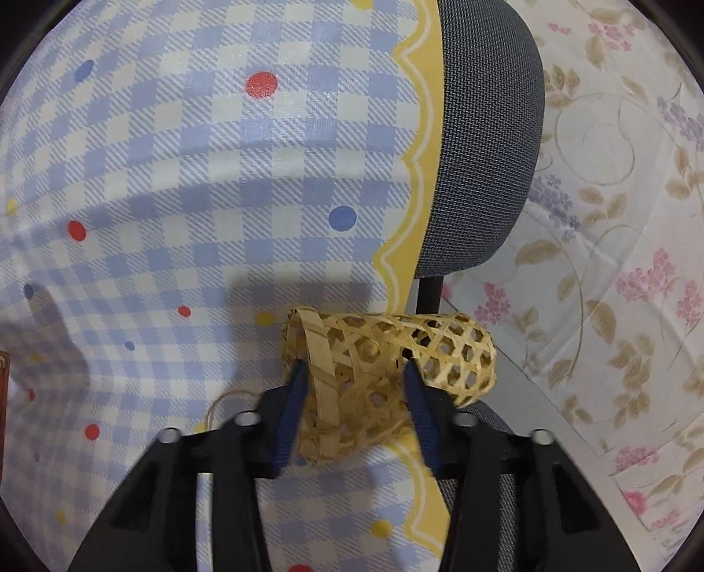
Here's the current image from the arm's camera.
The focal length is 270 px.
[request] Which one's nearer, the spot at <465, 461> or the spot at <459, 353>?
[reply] the spot at <465, 461>
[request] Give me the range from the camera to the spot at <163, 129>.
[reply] 8.5 cm
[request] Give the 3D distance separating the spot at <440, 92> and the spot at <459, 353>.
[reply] 15.2 cm
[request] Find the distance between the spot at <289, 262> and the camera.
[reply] 14.8 cm
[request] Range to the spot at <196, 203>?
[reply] 11.1 cm
